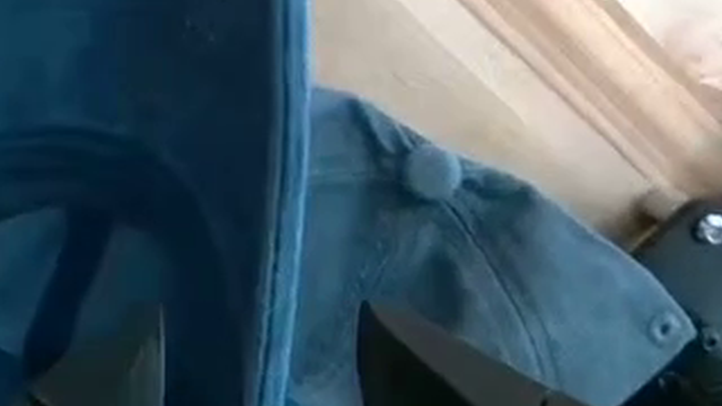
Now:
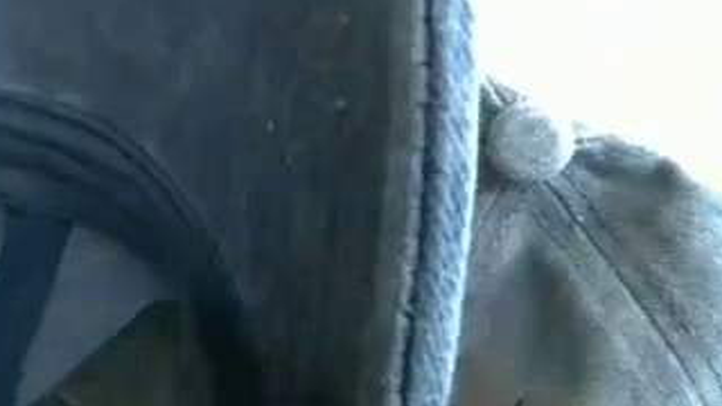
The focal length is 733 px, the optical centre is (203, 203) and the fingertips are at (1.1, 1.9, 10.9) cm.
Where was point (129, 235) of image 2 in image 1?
[152, 226]
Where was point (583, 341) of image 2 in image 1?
[461, 300]
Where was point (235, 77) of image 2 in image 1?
[210, 120]
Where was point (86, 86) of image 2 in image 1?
[131, 124]
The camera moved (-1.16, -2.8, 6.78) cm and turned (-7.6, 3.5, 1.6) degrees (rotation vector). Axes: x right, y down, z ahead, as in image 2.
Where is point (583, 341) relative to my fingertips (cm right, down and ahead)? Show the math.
Match in image 1: (461, 300)
Lens distortion: small
With the camera's turn undone = (461, 300) rotated by (7.6, -3.5, -1.6) degrees = (411, 195)
Parallax in x = 411 − 583 = -172 px
Pixels from centre = 411 − 203 = 208 px
Depth = (focal length × move right − pixels from centre × move ahead) ÷ parallax = (733 × (-1.16) − 208 × 6.78) ÷ (-172) = (-850.28 − 1410.24) ÷ (-172) = -2260.52 ÷ (-172) = 13.1 cm
Right of the camera = (x − centre x) × depth ÷ focal length = (583 − 203) × 13.1 ÷ 733 = 6.8 cm
Down from the camera = (y − centre y) × depth ÷ focal length = (341 − 203) × 13.1 ÷ 733 = 2.5 cm
From the fingertips = (right, down, depth) − fingertips = (6.8, 2.5, 13.1) − (1.1, 1.9, 10.9) = (5.7, 0.6, 2.2) cm
Would the fingertips close on that exact spot? no
